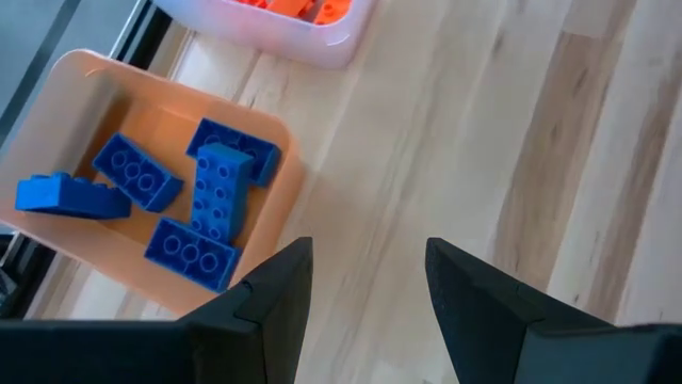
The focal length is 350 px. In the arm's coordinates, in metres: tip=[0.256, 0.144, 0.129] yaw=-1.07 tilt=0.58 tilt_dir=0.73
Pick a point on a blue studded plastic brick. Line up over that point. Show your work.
Blue studded plastic brick: at (58, 195)
Where the gripper would land: (388, 264)
Error right in the image ≈ -0.207 m
Error up in the image ≈ 0.042 m
Image right, in the arm's axes = (cos(yaw), sin(yaw)) = (cos(-1.07), sin(-1.07)) = (0.480, -0.877)
Image up, in the arm's axes = (-sin(yaw), cos(yaw)) = (0.877, 0.480)
Move = error right × image right + error up × image up = -0.207 × (0.480, -0.877) + 0.042 × (0.877, 0.480) = (-0.063, 0.202) m
Goal = tip + move = (0.256, 0.144) + (-0.063, 0.202) = (0.193, 0.346) m
Distance to move = √((-0.063)² + 0.202²) = 0.212 m
Lined up to begin with (within 0.02 m)? 0.212 ≥ 0.02, so no
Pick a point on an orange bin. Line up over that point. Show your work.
Orange bin: at (102, 97)
Where the gripper would land: (388, 264)
Error right in the image ≈ -0.223 m
Error up in the image ≈ 0.131 m
Image right, in the arm's axes = (cos(yaw), sin(yaw)) = (cos(-1.07), sin(-1.07)) = (0.480, -0.877)
Image up, in the arm's axes = (-sin(yaw), cos(yaw)) = (0.877, 0.480)
Move = error right × image right + error up × image up = -0.223 × (0.480, -0.877) + 0.131 × (0.877, 0.480) = (0.008, 0.258) m
Goal = tip + move = (0.256, 0.144) + (0.008, 0.258) = (0.264, 0.402) m
Distance to move = √(0.008² + 0.258²) = 0.258 m
Lined up to begin with (within 0.02 m)? 0.258 ≥ 0.02, so no
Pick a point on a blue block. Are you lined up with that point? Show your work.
Blue block: at (139, 175)
Where the gripper would land: (388, 264)
Error right in the image ≈ -0.185 m
Error up in the image ≈ 0.066 m
Image right, in the arm's axes = (cos(yaw), sin(yaw)) = (cos(-1.07), sin(-1.07)) = (0.480, -0.877)
Image up, in the arm's axes = (-sin(yaw), cos(yaw)) = (0.877, 0.480)
Move = error right × image right + error up × image up = -0.185 × (0.480, -0.877) + 0.066 × (0.877, 0.480) = (-0.031, 0.194) m
Goal = tip + move = (0.256, 0.144) + (-0.031, 0.194) = (0.225, 0.338) m
Distance to move = √((-0.031)² + 0.194²) = 0.196 m
Lined up (within 0.02 m)? 0.196 ≥ 0.02, so no
